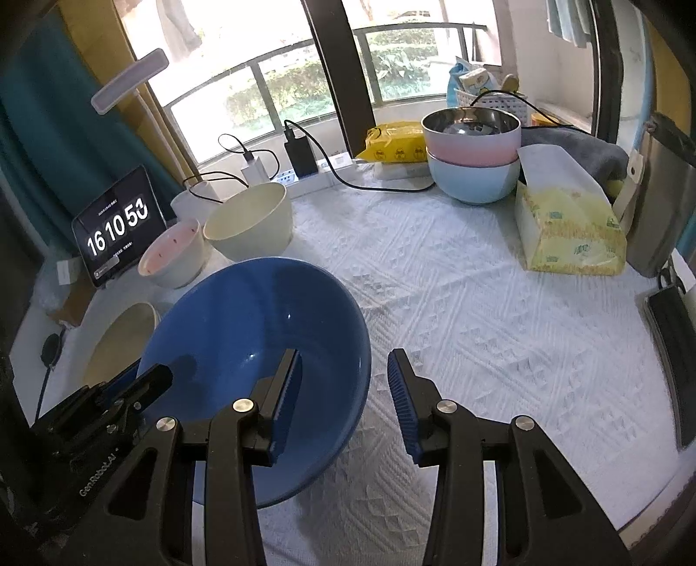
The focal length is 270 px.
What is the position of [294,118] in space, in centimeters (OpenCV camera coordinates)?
(-36.9, -122.4, 168.4)

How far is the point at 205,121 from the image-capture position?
155.6 cm

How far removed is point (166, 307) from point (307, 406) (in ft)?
0.909

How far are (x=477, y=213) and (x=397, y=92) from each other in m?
1.895

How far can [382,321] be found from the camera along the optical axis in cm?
23.0

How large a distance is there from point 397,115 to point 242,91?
1.129m

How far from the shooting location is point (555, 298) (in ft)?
0.610

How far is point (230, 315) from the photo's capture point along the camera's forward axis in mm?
204

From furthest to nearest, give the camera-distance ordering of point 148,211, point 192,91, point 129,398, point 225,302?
1. point 192,91
2. point 148,211
3. point 225,302
4. point 129,398

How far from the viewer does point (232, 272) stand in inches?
7.66

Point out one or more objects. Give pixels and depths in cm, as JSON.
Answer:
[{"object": "white quilted table", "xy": [478, 304], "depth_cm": 21.1}]

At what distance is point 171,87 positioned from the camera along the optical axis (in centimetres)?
125.5

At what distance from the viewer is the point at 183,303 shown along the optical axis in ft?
0.614

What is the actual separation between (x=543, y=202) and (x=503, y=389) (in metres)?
0.167

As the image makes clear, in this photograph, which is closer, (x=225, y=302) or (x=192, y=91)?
(x=225, y=302)

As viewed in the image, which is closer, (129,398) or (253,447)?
(253,447)

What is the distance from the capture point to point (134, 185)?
15.59 inches

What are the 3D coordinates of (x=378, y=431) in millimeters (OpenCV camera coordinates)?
(24, 104, 169)
